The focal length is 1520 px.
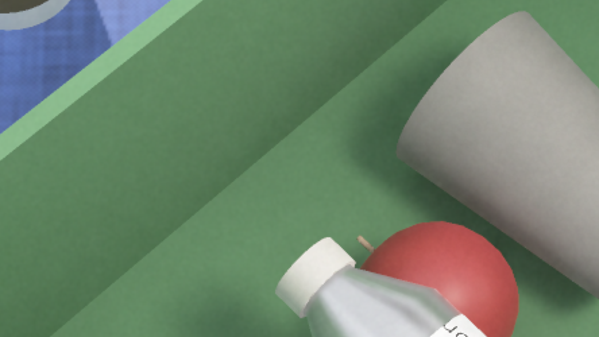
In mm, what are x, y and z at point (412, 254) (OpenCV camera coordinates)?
(44, 34, 602)

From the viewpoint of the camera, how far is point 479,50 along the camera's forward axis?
0.63m

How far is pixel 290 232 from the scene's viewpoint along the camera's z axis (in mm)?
678

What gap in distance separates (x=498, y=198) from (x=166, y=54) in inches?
6.49

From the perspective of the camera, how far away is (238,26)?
1.877 ft

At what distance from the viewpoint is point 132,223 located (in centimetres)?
63.2

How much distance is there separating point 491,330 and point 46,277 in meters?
0.18

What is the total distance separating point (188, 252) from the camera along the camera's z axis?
0.67 m

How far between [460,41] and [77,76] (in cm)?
25.9

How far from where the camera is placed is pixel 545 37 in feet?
2.12

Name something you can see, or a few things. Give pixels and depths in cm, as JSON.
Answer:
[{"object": "cup", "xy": [545, 157], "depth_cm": 61.7}]

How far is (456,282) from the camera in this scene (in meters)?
0.59

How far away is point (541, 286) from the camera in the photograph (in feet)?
2.20

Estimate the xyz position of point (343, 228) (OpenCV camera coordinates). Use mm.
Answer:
(20, 27, 680)
